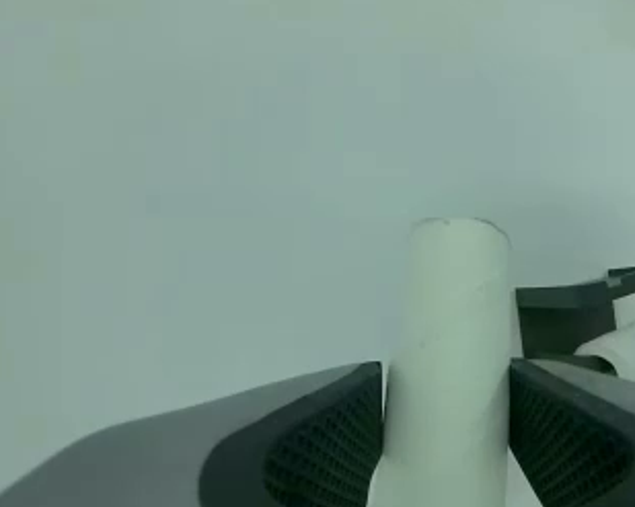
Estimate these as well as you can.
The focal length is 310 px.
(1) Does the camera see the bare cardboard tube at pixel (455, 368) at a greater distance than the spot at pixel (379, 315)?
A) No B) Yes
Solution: A
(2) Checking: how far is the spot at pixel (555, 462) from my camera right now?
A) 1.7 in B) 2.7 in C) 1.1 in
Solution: B
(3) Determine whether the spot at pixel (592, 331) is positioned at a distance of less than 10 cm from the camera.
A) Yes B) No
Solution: B
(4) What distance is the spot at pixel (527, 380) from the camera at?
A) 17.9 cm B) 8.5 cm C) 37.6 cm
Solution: B
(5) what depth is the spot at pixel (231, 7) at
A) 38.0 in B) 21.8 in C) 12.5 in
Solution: C
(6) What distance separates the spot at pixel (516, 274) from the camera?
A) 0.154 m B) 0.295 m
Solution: B
